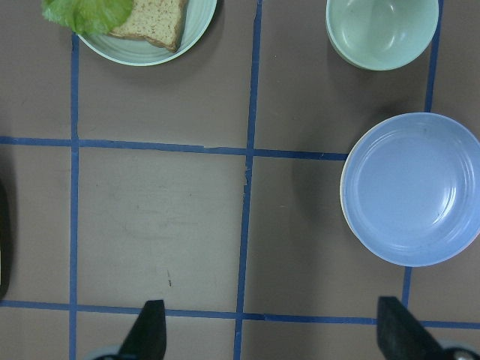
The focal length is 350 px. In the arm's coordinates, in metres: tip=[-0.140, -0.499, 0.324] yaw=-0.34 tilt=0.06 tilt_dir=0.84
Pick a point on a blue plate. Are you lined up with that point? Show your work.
Blue plate: at (410, 193)
Spot straight below the gripper: (247, 207)
Error right in the picture ≈ 0.229 m
Error up in the picture ≈ 0.016 m
Picture right, in the arm's axes = (cos(yaw), sin(yaw)) = (cos(-0.34), sin(-0.34)) = (0.943, -0.333)
Picture up, in the arm's axes = (-sin(yaw), cos(yaw)) = (0.333, 0.943)
Move = error right × picture right + error up × picture up = 0.229 × (0.943, -0.333) + 0.016 × (0.333, 0.943) = (0.221, -0.061) m
Goal = tip + move = (-0.140, -0.499) + (0.221, -0.061) = (0.081, -0.560) m
Distance to move = √(0.221² + (-0.061)²) = 0.229 m
Lined up (within 0.02 m)? 0.229 ≥ 0.02, so no
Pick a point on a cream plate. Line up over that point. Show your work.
Cream plate: at (133, 52)
Spot straight below the gripper: (247, 207)
Error right in the picture ≈ -0.147 m
Error up in the picture ≈ 0.212 m
Picture right, in the arm's axes = (cos(yaw), sin(yaw)) = (cos(-0.34), sin(-0.34)) = (0.943, -0.333)
Picture up, in the arm's axes = (-sin(yaw), cos(yaw)) = (0.333, 0.943)
Move = error right × picture right + error up × picture up = -0.147 × (0.943, -0.333) + 0.212 × (0.333, 0.943) = (-0.068, 0.249) m
Goal = tip + move = (-0.140, -0.499) + (-0.068, 0.249) = (-0.208, -0.250) m
Distance to move = √((-0.068)² + 0.249²) = 0.258 m
Lined up already (within 0.02 m)? 0.258 ≥ 0.02, so no
